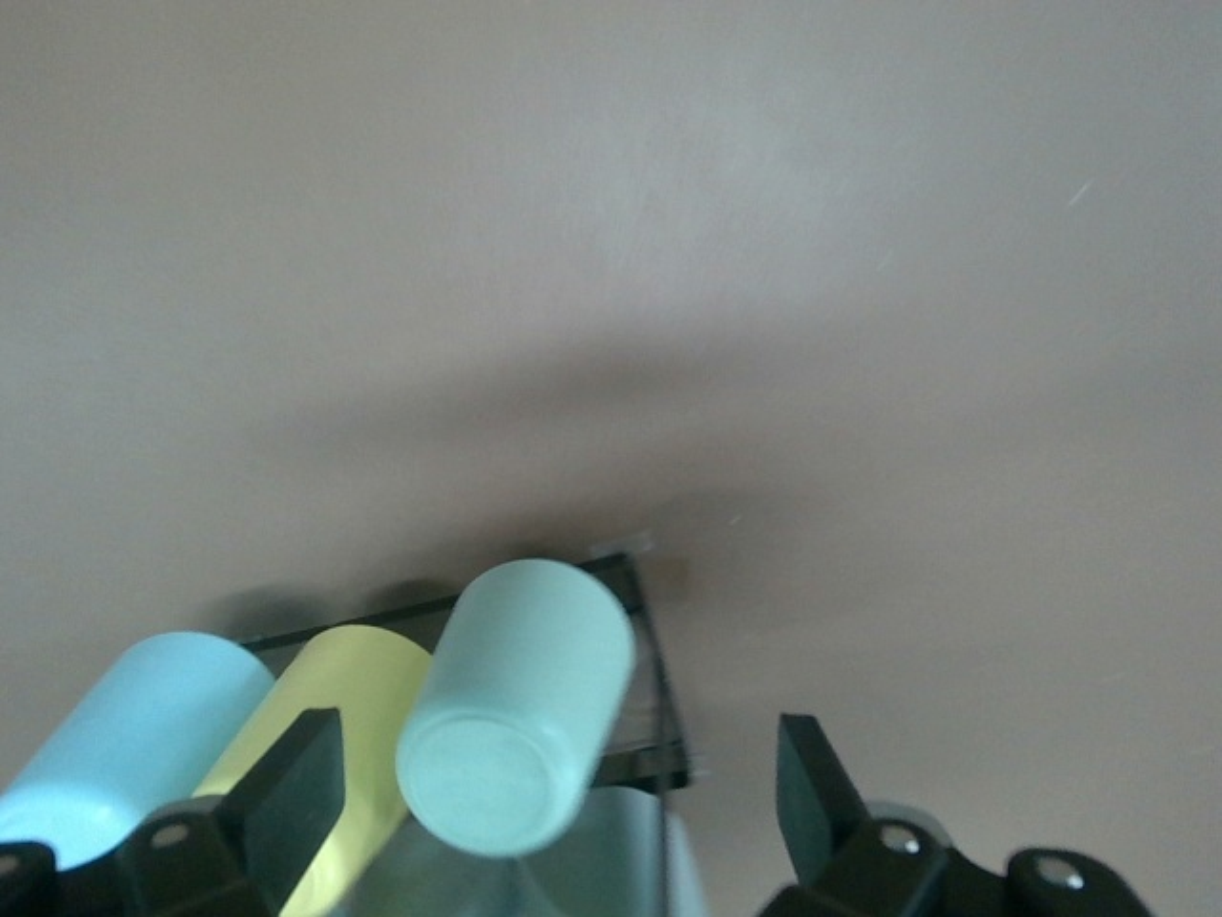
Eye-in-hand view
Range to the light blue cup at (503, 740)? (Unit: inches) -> Looks like 8.7 inches.
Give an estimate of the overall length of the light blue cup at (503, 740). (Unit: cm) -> It measures roughly 10.2 centimetres.
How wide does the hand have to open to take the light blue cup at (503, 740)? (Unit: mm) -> Just about 61 millimetres.
